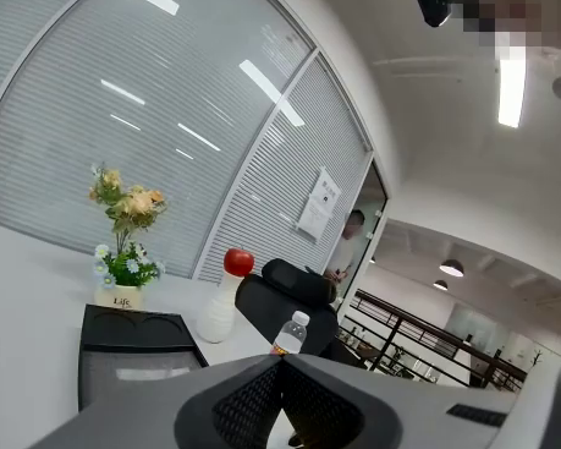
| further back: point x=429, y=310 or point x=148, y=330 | Point x=429, y=310. |
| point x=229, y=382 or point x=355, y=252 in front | Point x=229, y=382. |
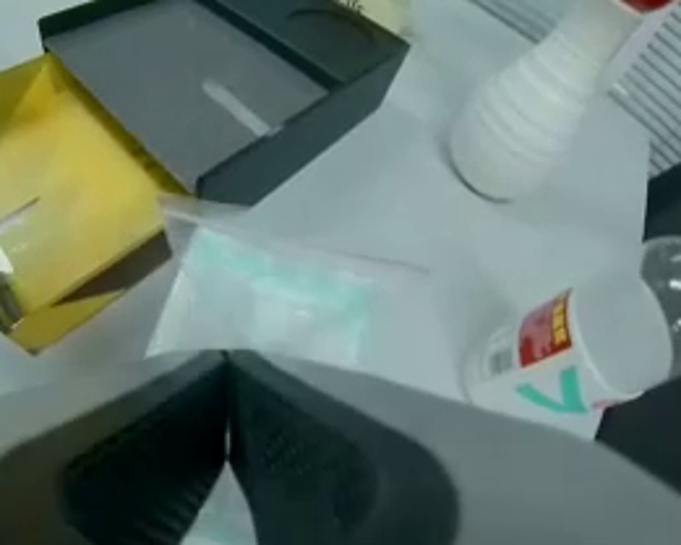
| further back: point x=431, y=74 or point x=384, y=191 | Point x=431, y=74. |
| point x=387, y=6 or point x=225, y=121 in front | Point x=225, y=121. |
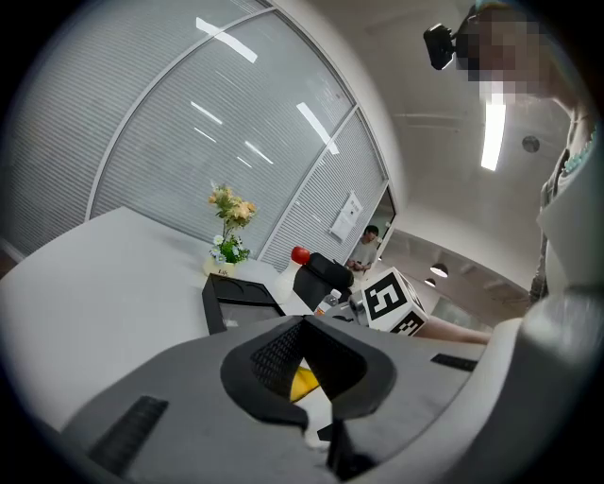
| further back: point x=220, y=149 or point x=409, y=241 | Point x=409, y=241. |
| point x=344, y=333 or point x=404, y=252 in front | Point x=344, y=333. |
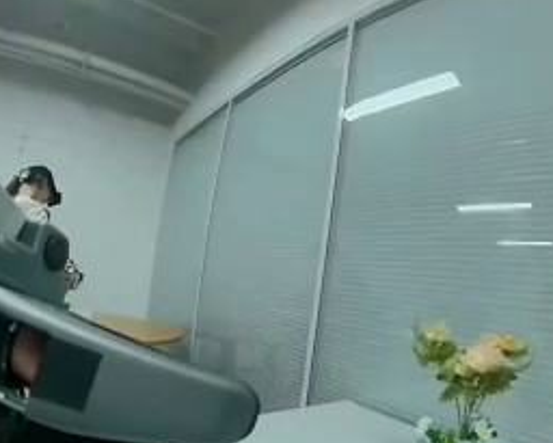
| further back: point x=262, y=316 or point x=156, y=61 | Point x=156, y=61. |
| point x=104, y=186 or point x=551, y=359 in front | Point x=551, y=359. |
